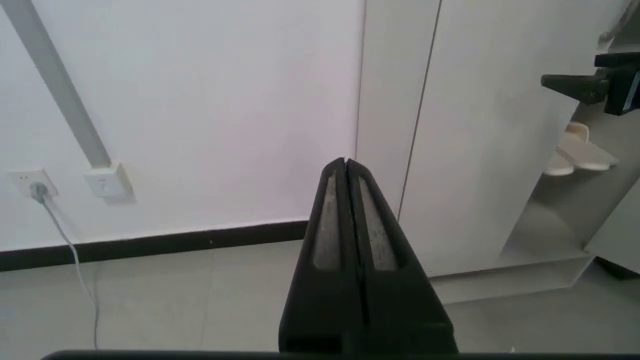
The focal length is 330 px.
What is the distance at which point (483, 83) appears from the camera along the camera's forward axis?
1.085 ft

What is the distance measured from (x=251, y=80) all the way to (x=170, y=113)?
0.471ft

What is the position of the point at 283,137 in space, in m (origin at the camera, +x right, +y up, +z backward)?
(-0.060, 0.082, -0.585)

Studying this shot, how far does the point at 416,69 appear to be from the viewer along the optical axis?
12.55 inches

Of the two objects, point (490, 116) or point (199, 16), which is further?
point (199, 16)

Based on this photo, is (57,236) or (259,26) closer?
(259,26)

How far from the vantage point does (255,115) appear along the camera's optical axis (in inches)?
21.80

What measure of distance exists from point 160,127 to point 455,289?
63.2 cm

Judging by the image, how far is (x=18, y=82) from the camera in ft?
1.544

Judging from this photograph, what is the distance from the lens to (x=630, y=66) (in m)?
0.228

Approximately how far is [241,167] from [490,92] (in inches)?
16.78

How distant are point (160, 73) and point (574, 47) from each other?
52.6cm

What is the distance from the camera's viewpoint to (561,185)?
62.7 centimetres

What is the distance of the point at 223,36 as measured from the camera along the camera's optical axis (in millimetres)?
476

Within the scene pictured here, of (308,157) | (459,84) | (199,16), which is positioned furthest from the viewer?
(308,157)

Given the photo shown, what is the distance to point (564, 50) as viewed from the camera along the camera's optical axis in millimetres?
324

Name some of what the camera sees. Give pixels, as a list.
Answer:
- grey cable (36,185)

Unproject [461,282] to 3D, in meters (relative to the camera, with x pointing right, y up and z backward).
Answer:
(0.296, -0.203, -0.663)
